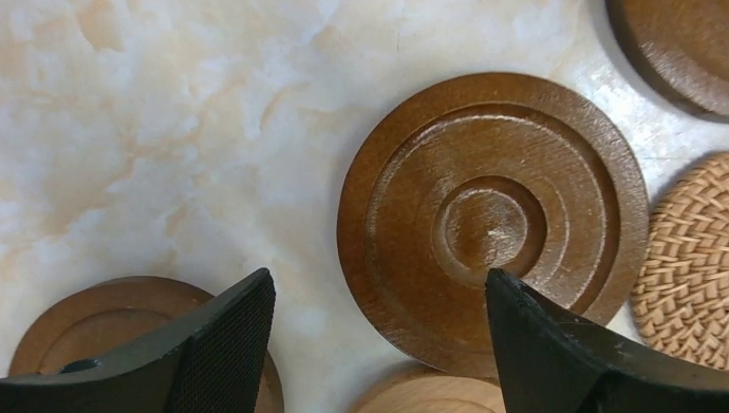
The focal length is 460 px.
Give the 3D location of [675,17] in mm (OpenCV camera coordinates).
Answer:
(105, -64, 150)

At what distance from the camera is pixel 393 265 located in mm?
169

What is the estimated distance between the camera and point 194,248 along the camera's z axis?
179 mm

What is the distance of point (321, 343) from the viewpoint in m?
0.180

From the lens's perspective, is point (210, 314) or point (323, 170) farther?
point (323, 170)

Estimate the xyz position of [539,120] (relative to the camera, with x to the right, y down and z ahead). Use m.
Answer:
(0.061, -0.030, 0.158)

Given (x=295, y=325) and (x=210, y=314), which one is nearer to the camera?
(x=210, y=314)

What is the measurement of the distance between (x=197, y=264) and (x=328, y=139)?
0.071m

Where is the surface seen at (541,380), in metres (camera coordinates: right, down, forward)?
(0.039, 0.038, 0.097)

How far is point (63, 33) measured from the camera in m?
0.173

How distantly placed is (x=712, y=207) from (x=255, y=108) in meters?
0.171

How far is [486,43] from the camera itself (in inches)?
6.36

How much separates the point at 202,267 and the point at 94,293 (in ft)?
0.134

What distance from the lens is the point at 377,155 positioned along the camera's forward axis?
0.162m

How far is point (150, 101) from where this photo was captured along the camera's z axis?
173mm

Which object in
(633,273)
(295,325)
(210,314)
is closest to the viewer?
(210,314)

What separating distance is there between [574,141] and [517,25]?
0.045 meters

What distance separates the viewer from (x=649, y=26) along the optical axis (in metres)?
0.151

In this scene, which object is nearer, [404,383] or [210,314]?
[210,314]

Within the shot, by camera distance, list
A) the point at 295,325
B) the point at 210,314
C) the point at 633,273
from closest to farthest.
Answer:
the point at 210,314 → the point at 633,273 → the point at 295,325

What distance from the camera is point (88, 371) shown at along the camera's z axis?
7.0cm

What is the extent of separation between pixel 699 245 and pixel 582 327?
0.102 meters

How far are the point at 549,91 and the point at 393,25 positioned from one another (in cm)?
5.9
